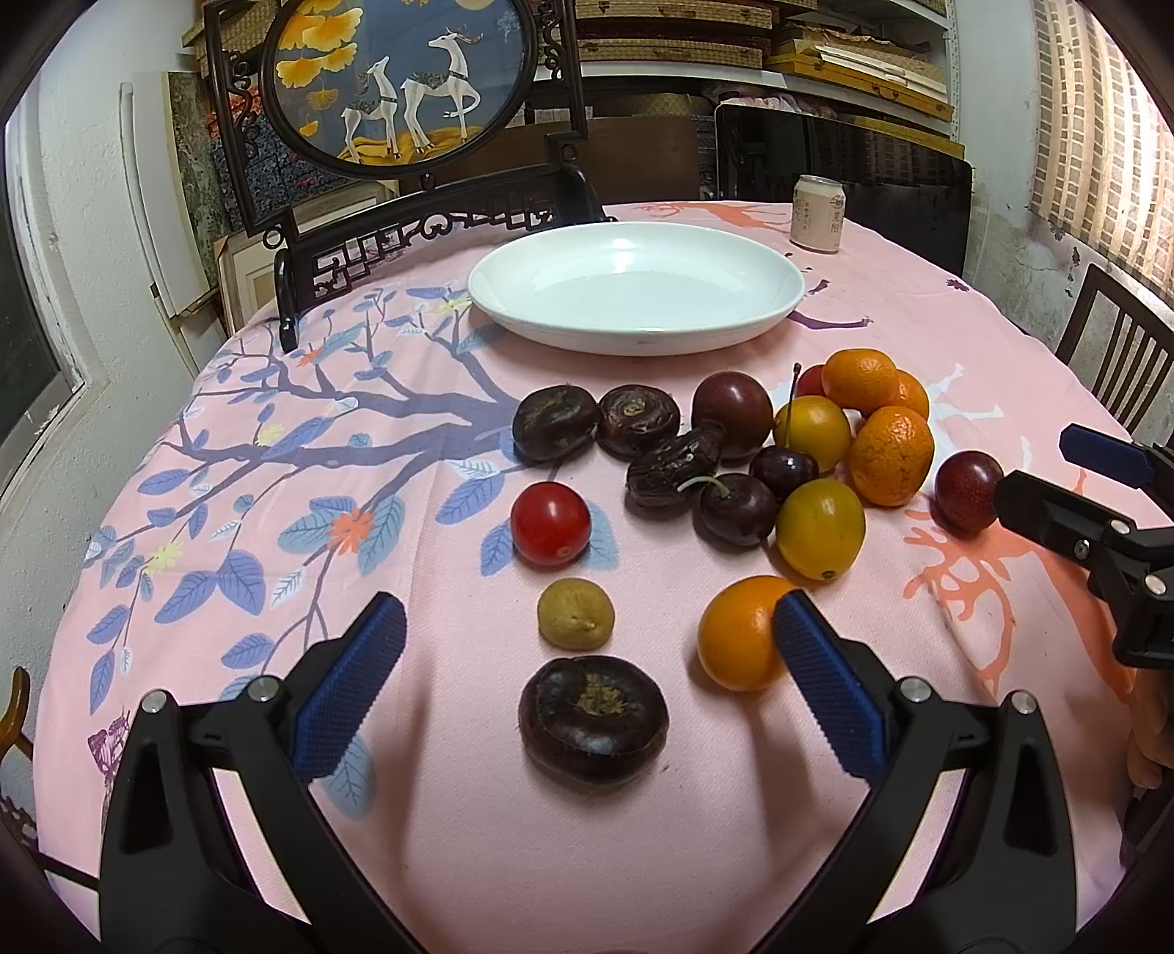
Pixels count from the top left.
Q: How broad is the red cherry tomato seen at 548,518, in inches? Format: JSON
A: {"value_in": 1.1}
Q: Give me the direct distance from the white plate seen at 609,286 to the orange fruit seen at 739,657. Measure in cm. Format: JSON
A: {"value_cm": 31.3}
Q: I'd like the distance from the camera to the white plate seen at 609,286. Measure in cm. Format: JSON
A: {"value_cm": 35.2}
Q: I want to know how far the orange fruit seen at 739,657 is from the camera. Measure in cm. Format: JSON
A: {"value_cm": 11.3}
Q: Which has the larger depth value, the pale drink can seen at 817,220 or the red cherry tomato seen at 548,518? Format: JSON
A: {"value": "pale drink can"}
